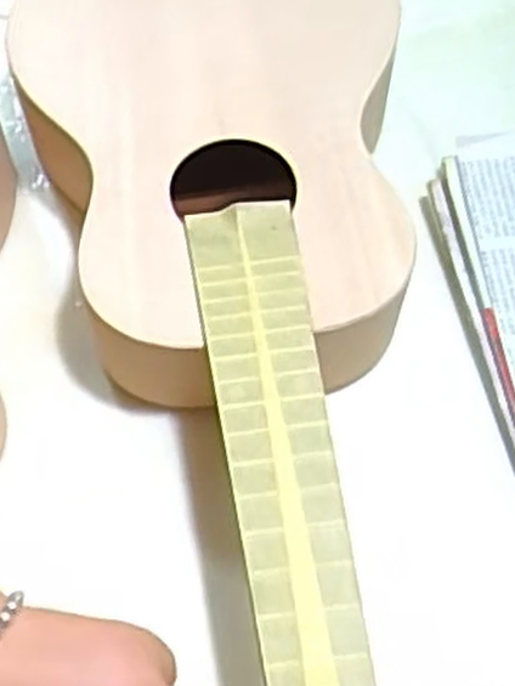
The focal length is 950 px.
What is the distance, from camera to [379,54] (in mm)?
471

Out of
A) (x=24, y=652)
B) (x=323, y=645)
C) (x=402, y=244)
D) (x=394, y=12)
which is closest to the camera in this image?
(x=24, y=652)

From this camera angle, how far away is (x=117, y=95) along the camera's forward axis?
45.5 centimetres

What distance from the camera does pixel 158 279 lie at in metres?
0.40

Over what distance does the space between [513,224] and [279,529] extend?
0.713ft

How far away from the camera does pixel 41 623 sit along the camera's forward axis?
1.046ft

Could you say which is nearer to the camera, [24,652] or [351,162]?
[24,652]

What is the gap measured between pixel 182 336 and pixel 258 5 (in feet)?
0.65

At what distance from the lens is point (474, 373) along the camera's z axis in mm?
456

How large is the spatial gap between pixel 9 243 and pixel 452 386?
0.24 metres

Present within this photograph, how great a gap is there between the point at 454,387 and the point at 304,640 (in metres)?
0.16

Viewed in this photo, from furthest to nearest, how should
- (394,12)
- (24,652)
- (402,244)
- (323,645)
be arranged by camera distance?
(394,12)
(402,244)
(323,645)
(24,652)

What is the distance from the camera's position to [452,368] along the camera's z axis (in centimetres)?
46.0

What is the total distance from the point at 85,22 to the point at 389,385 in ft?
0.78

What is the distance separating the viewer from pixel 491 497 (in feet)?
1.44

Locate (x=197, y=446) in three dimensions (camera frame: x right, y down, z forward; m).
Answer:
(-0.029, 0.048, 0.443)

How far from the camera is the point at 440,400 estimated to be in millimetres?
459

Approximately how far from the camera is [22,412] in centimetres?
47.6

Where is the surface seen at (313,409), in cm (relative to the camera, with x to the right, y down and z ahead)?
(2.1, 2.6, 37.9)

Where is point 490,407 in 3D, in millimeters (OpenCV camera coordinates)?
(105, 29, 450)

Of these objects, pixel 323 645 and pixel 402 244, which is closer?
pixel 323 645

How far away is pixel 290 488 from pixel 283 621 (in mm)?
49

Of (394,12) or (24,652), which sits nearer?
(24,652)
